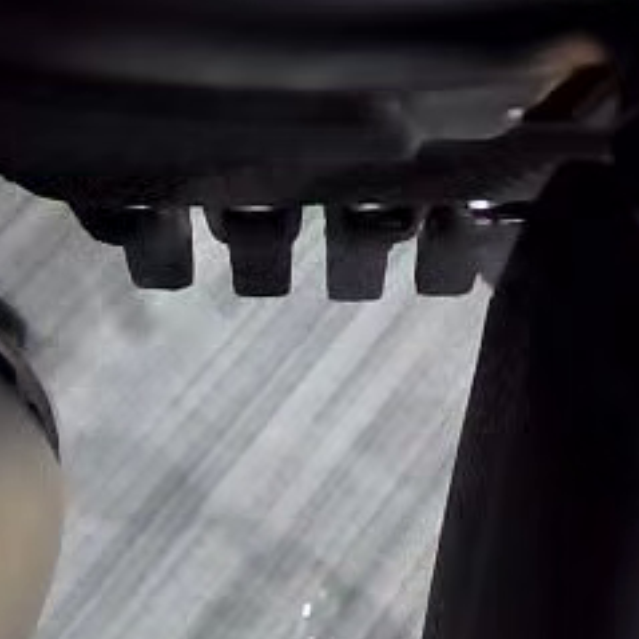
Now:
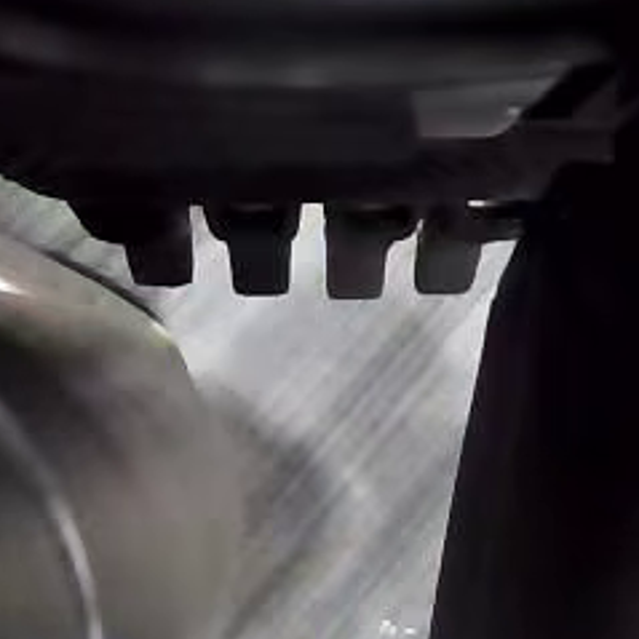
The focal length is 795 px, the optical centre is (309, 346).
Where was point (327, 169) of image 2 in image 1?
on the gripper
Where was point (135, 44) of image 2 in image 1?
on the gripper
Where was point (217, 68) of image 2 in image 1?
on the gripper
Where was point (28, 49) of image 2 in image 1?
on the gripper
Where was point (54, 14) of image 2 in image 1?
on the gripper
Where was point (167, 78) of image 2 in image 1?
on the gripper
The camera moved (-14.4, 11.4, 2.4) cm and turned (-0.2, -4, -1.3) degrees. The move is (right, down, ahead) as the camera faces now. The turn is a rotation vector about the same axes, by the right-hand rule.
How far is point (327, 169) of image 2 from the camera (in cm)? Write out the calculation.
Same point in image 1: it moves with the camera, so can't triangulate
Estimated depth ≈ 7.3 cm
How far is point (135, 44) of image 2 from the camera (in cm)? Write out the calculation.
Same point in image 1: it moves with the camera, so can't triangulate
Estimated depth ≈ 5.2 cm
